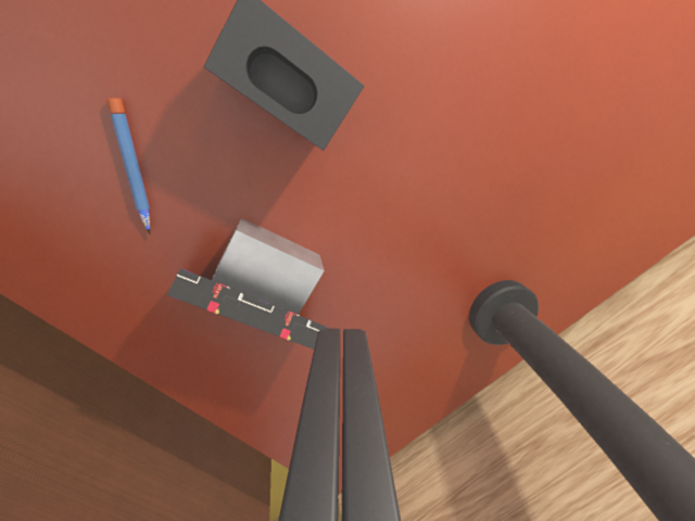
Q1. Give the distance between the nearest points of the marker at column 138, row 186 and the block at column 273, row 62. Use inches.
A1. About 3.4 in.

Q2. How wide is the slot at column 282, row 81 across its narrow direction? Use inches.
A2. About 1.1 in.

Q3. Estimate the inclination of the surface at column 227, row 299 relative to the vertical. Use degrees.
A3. About 62 deg.

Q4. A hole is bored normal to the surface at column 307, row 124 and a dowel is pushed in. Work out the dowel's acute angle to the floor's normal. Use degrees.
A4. About 0 deg.

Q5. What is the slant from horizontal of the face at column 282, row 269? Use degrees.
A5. About 0 deg.

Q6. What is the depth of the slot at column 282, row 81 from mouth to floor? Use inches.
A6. About 1.2 in.

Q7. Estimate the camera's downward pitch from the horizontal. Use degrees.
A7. About 65 deg.

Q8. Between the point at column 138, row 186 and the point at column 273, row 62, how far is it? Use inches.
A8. About 6.6 in.

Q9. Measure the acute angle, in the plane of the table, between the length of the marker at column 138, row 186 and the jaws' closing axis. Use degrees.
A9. About 88 deg.

